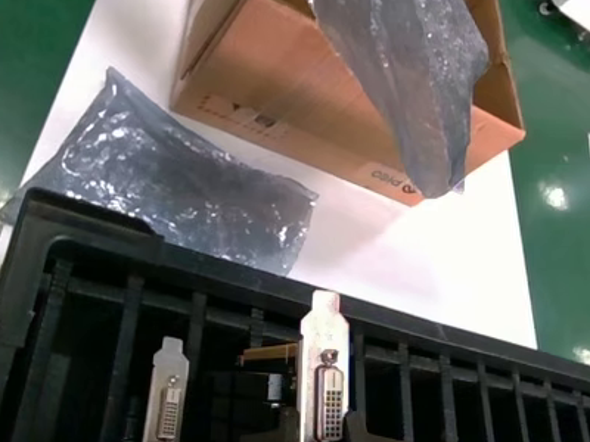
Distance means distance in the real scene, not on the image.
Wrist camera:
[INFO] point (x=252, y=162) → point (x=562, y=351) length: 1.716 m
[INFO] nearer of point (x=252, y=162) and point (x=562, y=351): Point (x=252, y=162)
[INFO] further back: point (x=527, y=28) or point (x=446, y=201): Point (x=527, y=28)
